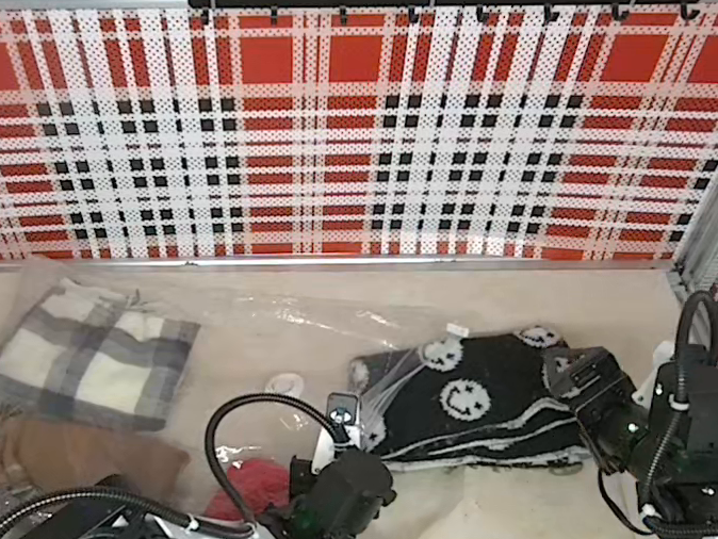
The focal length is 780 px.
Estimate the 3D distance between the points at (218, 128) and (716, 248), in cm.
78.0
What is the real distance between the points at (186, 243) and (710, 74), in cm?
78.8
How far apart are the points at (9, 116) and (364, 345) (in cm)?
58.5
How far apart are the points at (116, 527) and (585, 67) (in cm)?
84.8
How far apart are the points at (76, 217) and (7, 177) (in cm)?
11.8
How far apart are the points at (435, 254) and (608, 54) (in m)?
0.396
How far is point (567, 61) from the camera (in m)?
1.016
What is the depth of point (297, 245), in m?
1.283
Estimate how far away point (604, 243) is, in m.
1.255
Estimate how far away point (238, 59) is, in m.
1.009
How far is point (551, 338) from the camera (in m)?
1.051
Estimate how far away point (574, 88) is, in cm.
105.1
